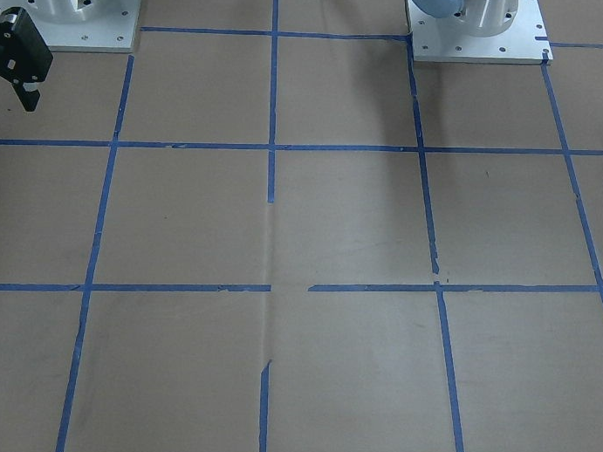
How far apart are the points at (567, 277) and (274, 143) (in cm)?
48.6
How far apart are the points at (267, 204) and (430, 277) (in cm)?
26.3
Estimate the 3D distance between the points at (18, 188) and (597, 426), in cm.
87.3
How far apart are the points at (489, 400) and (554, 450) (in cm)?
9.5
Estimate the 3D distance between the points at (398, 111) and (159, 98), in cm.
40.0
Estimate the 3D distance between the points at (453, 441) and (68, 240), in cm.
59.2
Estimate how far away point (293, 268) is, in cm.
86.6
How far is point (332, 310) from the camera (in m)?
0.84
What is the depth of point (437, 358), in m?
0.81
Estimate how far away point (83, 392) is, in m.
0.77
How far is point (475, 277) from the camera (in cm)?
87.4
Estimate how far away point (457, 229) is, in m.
0.91
